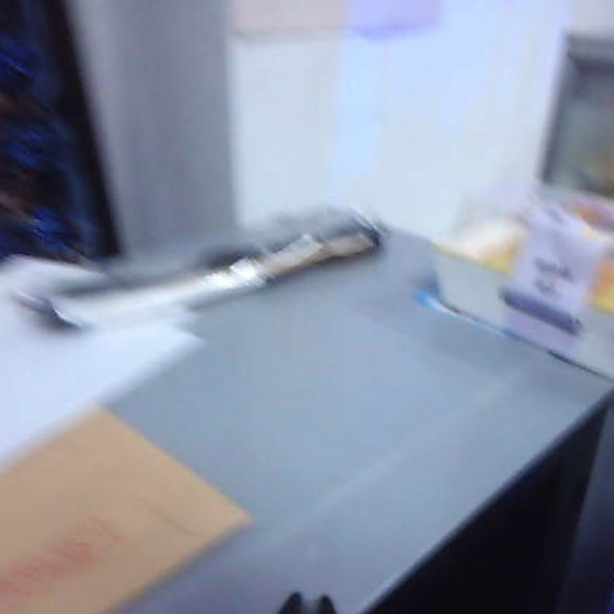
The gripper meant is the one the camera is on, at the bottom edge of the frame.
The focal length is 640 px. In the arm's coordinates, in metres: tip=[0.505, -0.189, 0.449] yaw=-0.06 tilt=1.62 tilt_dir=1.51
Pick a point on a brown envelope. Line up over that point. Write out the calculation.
Brown envelope: pixel (20, 562)
Spot straight below the gripper: below the picture
Error right in the picture ≈ -0.094 m
Error up in the picture ≈ 0.073 m
Picture right, in the arm's axes = (cos(yaw), sin(yaw)) = (cos(-0.06), sin(-0.06)) = (0.998, -0.060)
Picture up, in the arm's axes = (-sin(yaw), cos(yaw)) = (0.060, 0.998)
Move = error right × picture right + error up × picture up = -0.094 × (0.998, -0.060) + 0.073 × (0.060, 0.998) = (-0.089, 0.078) m
New position = tip + move = (0.505, -0.189) + (-0.089, 0.078) = (0.416, -0.111) m
Length of the move = √((-0.089)² + 0.078²) = 0.118 m
Lined up already (within 0.02 m)? 0.118 ≥ 0.02, so no
